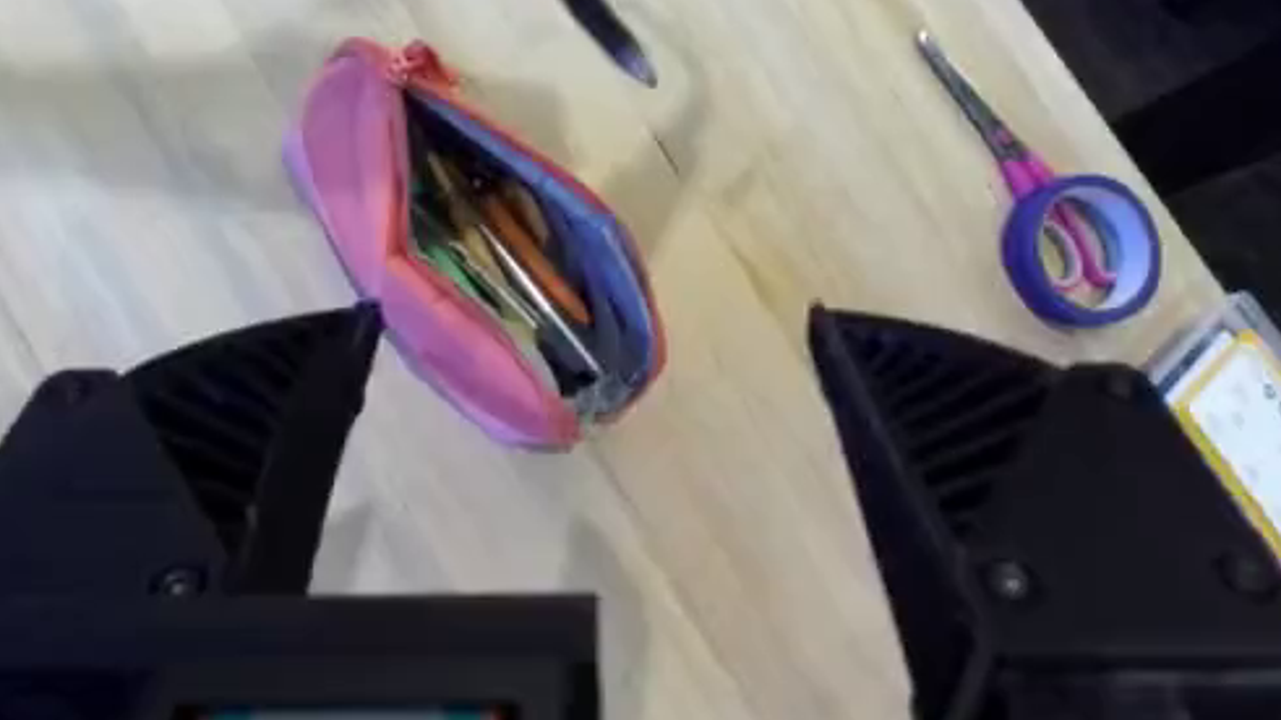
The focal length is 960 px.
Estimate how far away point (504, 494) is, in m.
0.48
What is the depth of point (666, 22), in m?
0.59
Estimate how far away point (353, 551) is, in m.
0.46
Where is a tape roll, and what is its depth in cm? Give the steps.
Location: (1091, 191)
Opposite edges: (1003, 250), (1159, 250)
Size in pixels = 1159 - 1003 = 156 px
Physical size ≈ 10.1 cm
Distance = focal length × physical size / size in pixels = 960 × 10.1 / 156 = 62.2 cm
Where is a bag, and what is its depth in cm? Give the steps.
Location: (489, 254)
Opposite edges: (311, 88), (628, 405)
Size in pixels = √((628 - 311)² + (405 - 88)²) = 448 px
Physical size ≈ 22.1 cm
Distance = focal length × physical size / size in pixels = 960 × 22.1 / 448 = 47.4 cm
